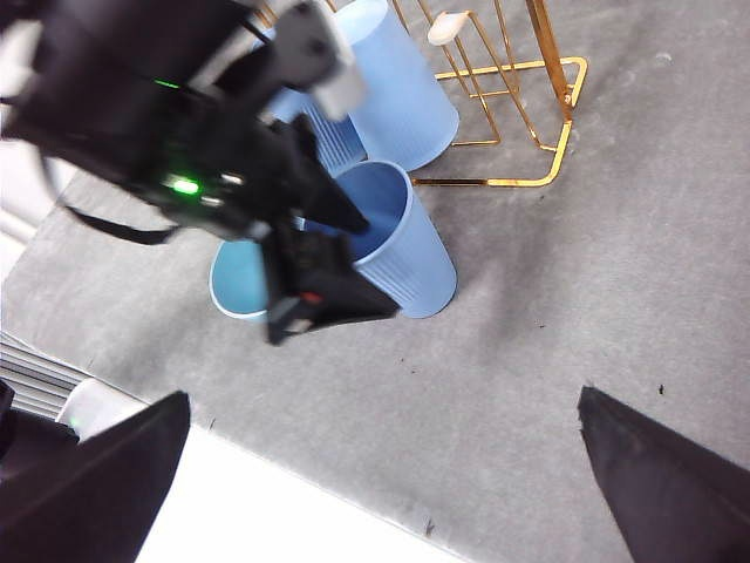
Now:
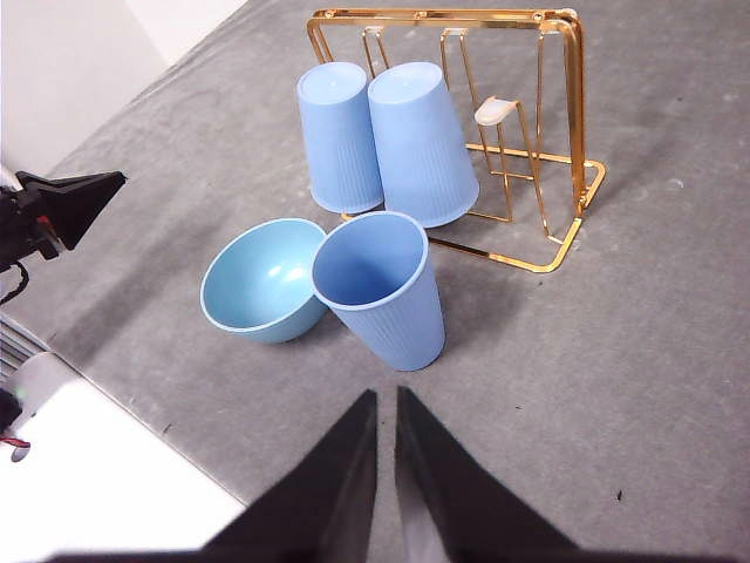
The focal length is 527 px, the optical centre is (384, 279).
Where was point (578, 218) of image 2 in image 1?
[568, 120]
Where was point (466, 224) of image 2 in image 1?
[456, 156]
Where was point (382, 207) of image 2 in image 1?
[368, 160]
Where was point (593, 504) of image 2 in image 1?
[636, 404]
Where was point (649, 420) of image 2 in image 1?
[678, 307]
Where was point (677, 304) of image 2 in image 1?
[687, 182]
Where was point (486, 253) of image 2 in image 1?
[481, 181]
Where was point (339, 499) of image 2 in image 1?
on the gripper
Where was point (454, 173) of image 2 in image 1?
[426, 105]
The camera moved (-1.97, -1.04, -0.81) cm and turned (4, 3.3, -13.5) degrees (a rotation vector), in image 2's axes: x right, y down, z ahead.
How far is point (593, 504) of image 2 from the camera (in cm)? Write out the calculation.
Same point in image 1: (636, 404)
Lens distortion: small
Without the rotation = (636, 404) rotated by (-4, -3.3, 13.5) degrees = (565, 492)
Disparity in x = 565 − 593 = -28 px
Pixels from centre = 565 − 384 = 181 px
Depth = (focal length × move right − pixels from centre × move ahead) ÷ disparity = (527 × (-1.97) − 181 × (-0.81)) ÷ (-28) = (-1038.19 − (-146.61)) ÷ (-28) = -891.58 ÷ (-28) = 31.8 cm
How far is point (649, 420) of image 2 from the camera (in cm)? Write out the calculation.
Same point in image 1: (678, 307)
Lens distortion: small
Without the rotation = (678, 307) rotated by (-4, -3.3, 13.5) degrees = (624, 406)
Disparity in x = 624 − 649 = -25 px
Pixels from centre = 624 − 384 = 240 px
Depth = (focal length × move right − pixels from centre × move ahead) ÷ disparity = (527 × (-1.97) − 240 × (-0.81)) ÷ (-25) = (-1038.19 − (-194.4)) ÷ (-25) = -843.79 ÷ (-25) = 33.8 cm
